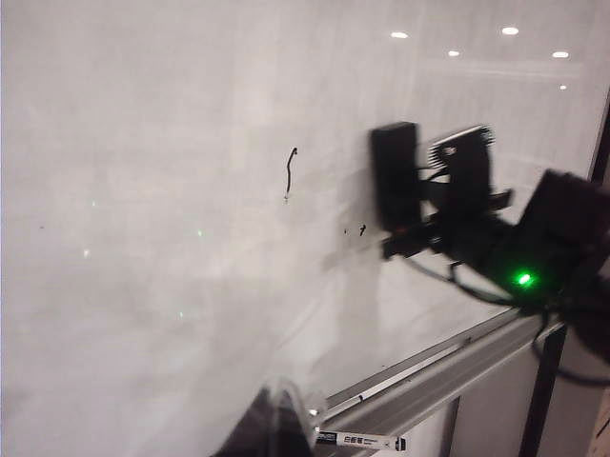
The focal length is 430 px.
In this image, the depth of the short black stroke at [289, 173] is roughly 16.8 inches.
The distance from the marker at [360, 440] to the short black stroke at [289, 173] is 13.3 inches.
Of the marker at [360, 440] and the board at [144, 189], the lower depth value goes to the board.
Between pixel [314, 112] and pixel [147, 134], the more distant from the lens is pixel [314, 112].
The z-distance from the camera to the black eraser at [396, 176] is 19.2 inches.
